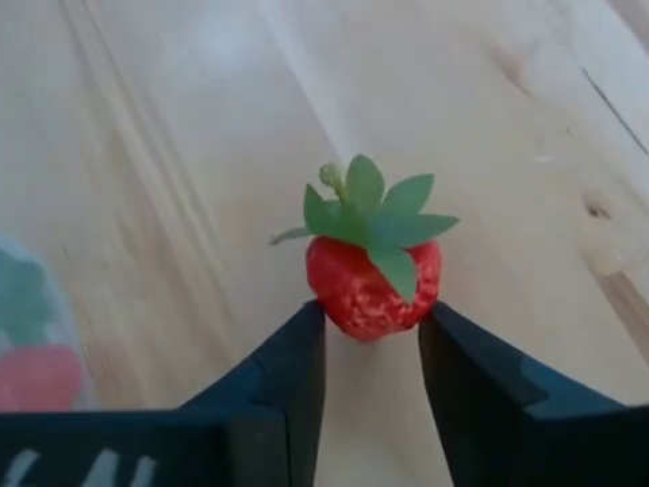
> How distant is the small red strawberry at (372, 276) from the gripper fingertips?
I estimate 0.017 m.
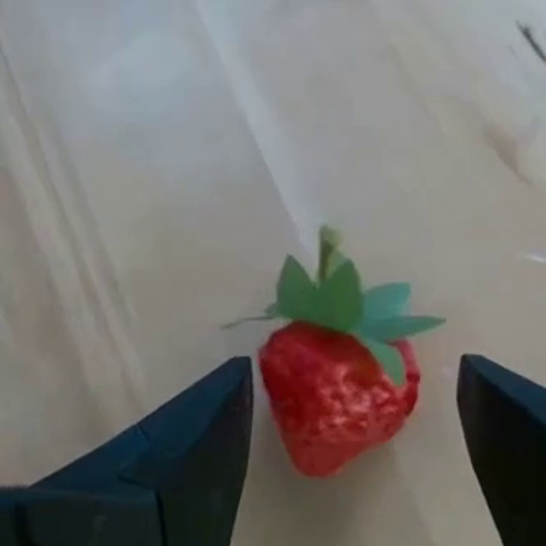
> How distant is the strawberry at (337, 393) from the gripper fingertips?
I estimate 0.012 m.
